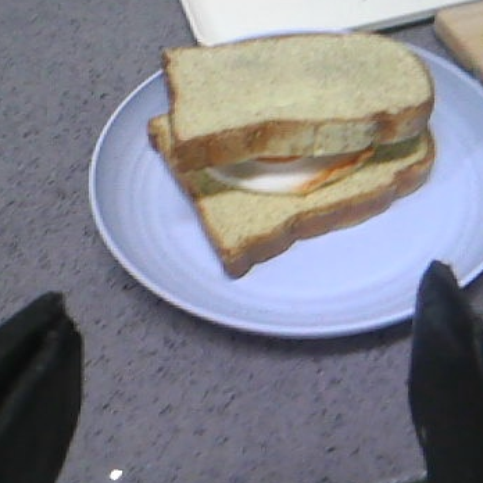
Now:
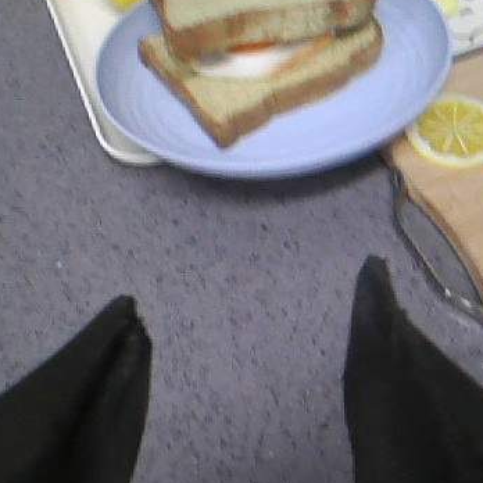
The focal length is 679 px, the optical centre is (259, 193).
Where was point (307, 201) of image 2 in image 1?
hidden
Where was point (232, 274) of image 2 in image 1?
hidden
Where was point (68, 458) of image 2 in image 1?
on the gripper
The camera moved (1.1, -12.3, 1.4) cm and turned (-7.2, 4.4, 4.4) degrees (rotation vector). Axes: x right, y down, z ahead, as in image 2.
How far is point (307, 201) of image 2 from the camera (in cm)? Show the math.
Match in image 1: hidden, so can't triangulate
Depth by eye ≈ 41.1 cm
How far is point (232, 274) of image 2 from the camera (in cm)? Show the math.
Match in image 1: hidden, so can't triangulate
Depth by eye ≈ 38.5 cm
